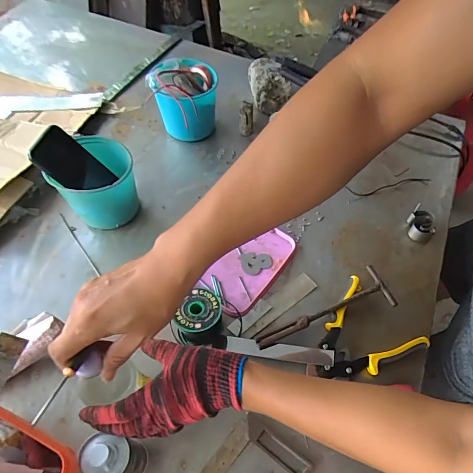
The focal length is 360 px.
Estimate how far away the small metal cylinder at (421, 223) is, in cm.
67.4
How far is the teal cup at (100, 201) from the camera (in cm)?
61.4
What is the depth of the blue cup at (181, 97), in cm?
72.9
